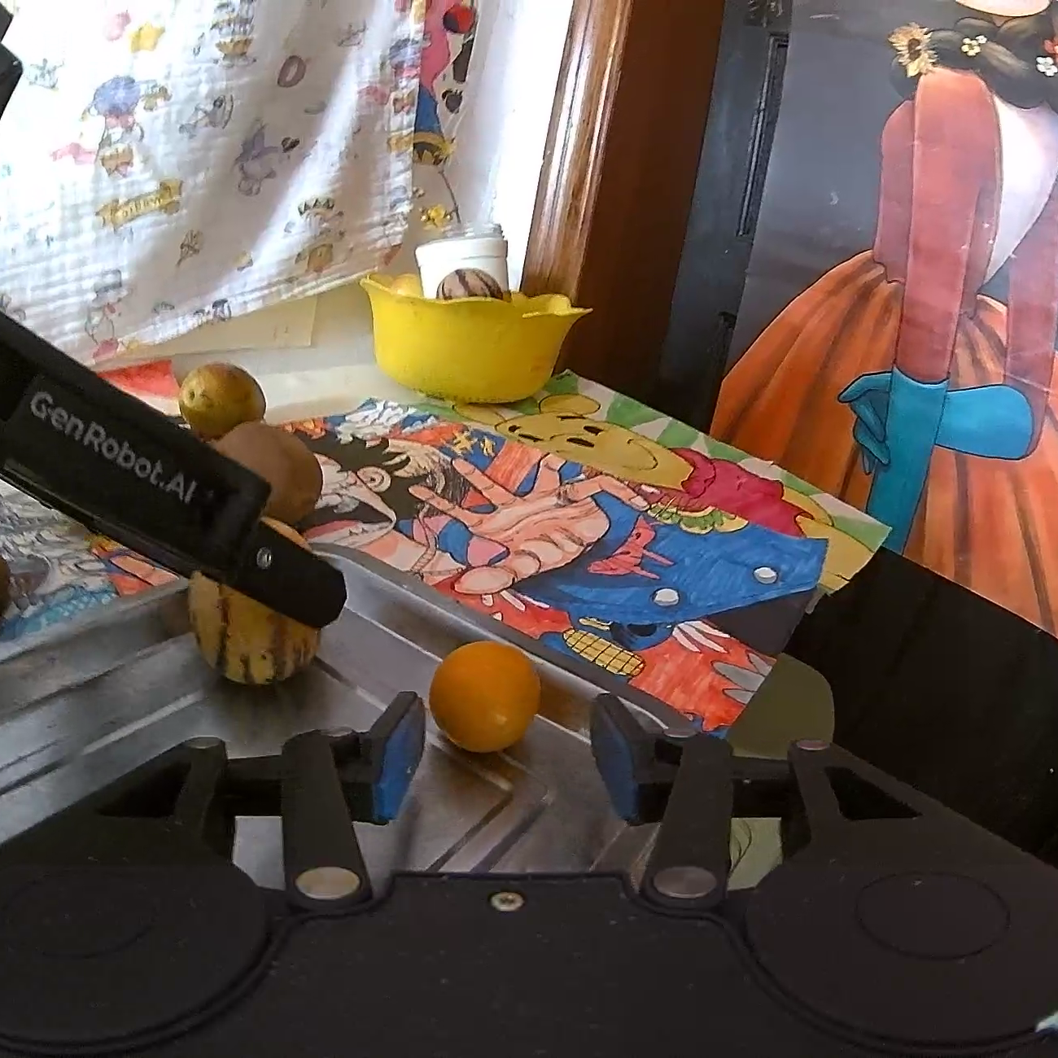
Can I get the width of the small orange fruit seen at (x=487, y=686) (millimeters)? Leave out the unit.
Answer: 32
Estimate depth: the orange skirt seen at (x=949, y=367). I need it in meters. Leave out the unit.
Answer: 0.540
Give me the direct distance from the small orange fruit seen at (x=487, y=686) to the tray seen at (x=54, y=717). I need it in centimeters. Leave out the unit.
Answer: 14.4
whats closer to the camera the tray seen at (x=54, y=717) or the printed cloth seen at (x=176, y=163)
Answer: tray
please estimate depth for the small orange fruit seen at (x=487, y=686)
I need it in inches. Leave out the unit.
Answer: 6.6
